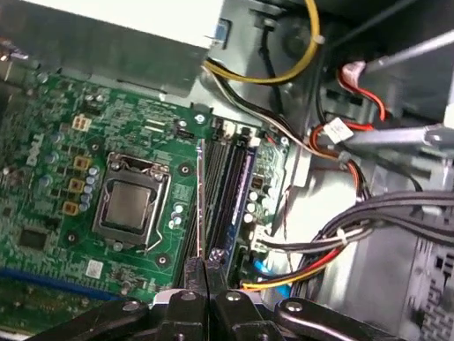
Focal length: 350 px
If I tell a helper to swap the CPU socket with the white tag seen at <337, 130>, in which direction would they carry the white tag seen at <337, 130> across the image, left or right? left
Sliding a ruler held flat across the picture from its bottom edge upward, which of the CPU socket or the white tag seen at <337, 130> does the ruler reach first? the CPU socket
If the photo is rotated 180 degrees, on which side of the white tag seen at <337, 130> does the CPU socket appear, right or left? right
